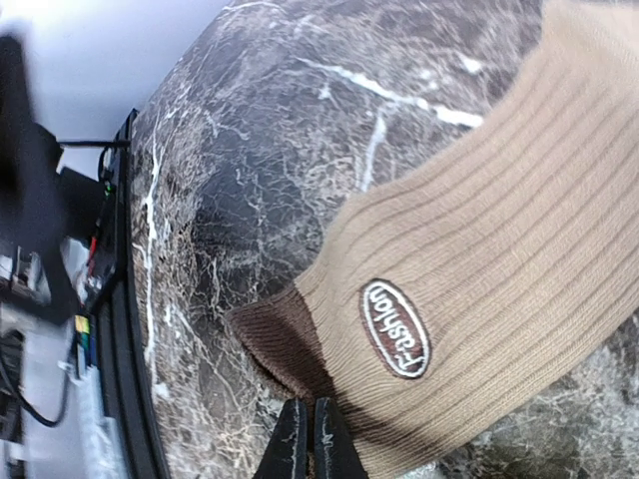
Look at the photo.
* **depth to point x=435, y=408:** 76mm
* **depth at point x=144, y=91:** 425mm
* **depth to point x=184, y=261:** 181mm
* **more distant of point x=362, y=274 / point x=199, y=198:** point x=199, y=198
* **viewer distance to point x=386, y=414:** 83mm
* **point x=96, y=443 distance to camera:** 185mm
